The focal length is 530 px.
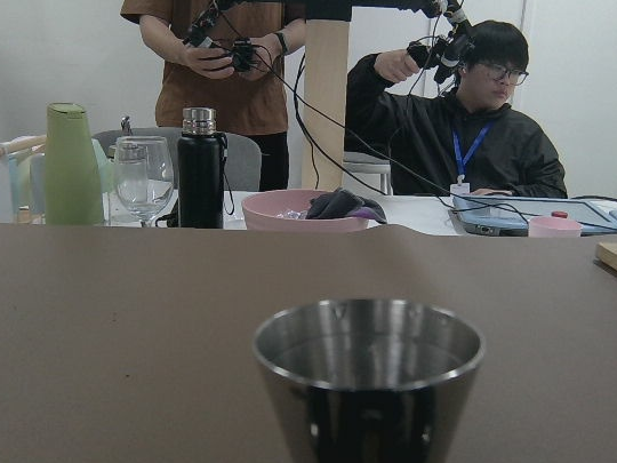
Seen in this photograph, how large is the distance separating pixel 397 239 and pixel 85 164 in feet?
1.302

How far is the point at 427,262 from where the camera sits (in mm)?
541

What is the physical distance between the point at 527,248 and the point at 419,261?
0.145m

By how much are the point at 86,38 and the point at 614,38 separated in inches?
95.83

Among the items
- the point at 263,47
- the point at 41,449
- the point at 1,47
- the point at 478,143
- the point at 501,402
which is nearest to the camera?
the point at 41,449

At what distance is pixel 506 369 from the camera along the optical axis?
0.345 metres

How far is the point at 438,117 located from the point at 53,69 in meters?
1.764

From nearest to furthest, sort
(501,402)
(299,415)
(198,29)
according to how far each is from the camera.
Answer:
(299,415), (501,402), (198,29)

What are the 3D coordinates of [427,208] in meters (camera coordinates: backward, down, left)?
(-1.204, -0.052, -0.272)

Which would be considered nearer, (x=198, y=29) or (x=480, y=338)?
(x=480, y=338)

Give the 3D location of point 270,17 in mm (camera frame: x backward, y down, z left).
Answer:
(-1498, -601, 107)

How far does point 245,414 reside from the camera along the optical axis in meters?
0.293

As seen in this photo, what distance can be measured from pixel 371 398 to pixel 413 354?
6.3 cm

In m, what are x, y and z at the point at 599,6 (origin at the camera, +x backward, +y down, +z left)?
(-2.445, -1.053, -1.359)

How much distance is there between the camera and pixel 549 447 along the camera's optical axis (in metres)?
0.272

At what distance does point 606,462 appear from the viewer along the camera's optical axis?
26.3 centimetres

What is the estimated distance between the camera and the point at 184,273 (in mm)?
489

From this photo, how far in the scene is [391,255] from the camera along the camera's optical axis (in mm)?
555

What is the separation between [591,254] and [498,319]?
0.771 ft

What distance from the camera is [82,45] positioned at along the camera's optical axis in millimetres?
2363

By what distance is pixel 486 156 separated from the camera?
156.1 centimetres

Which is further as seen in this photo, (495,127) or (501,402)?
(495,127)

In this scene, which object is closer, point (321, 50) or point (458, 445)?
point (458, 445)
